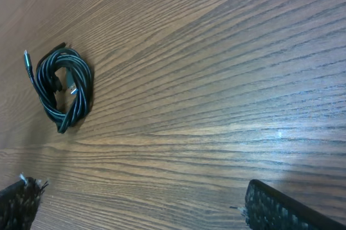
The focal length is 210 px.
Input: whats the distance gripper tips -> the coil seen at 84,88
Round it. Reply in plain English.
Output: Around 22cm to the coil seen at 84,88.
